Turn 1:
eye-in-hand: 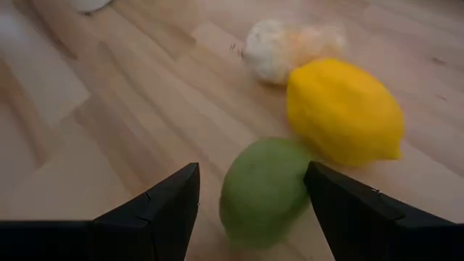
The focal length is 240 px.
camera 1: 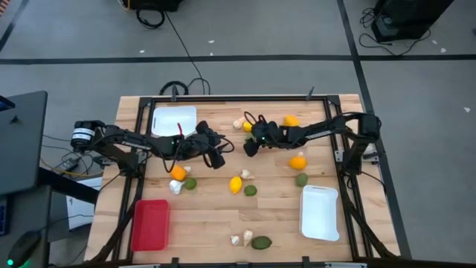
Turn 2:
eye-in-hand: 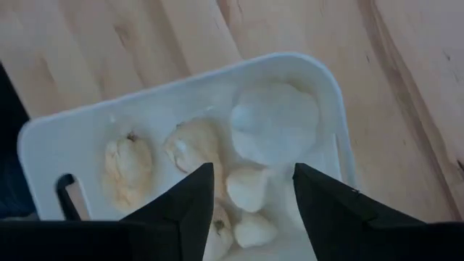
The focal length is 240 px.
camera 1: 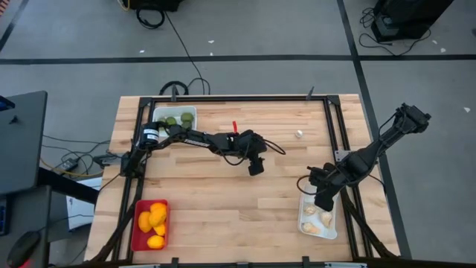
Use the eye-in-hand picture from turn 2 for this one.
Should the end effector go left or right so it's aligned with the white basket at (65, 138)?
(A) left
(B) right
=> (A) left
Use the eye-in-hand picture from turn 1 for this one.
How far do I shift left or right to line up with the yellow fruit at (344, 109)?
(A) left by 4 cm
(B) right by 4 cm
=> (B) right by 4 cm
